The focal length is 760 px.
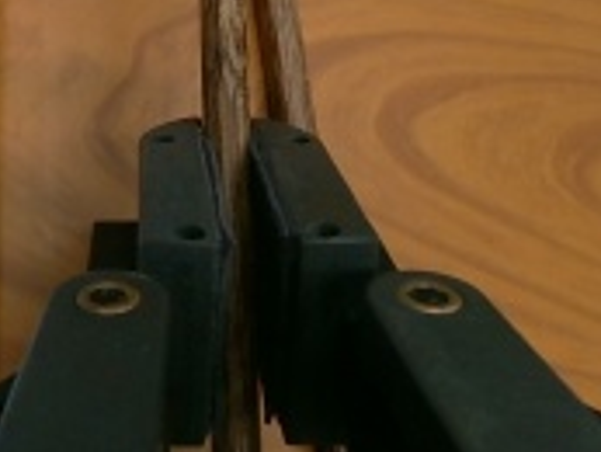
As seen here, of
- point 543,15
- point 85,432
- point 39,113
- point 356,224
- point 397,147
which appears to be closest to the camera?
point 85,432

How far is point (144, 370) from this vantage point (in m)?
0.061

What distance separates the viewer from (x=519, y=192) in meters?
0.158

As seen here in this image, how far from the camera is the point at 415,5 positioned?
0.160 m

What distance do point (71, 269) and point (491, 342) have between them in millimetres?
58

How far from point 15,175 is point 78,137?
11mm

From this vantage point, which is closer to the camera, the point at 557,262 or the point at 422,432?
the point at 422,432

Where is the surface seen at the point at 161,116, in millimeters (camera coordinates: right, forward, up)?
(-22, 117, 17)

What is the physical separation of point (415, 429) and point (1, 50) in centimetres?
7.9

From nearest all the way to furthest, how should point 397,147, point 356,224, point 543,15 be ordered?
point 356,224 → point 397,147 → point 543,15

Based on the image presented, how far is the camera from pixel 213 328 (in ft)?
0.257

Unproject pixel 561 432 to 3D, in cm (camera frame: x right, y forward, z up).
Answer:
(1.9, 6.0, -1.5)

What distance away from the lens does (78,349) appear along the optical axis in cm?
6.3

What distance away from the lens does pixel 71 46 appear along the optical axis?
0.366 feet

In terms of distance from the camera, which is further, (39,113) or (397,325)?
(39,113)

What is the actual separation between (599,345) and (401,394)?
10.1cm

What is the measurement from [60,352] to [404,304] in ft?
0.105

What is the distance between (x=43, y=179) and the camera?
10.3 centimetres

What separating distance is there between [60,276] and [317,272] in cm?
4.0

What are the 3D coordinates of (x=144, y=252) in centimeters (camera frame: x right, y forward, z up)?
(-1.6, 7.6, -0.3)

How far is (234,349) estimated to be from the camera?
87 millimetres

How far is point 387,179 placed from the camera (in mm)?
140

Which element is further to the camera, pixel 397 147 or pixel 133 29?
pixel 397 147
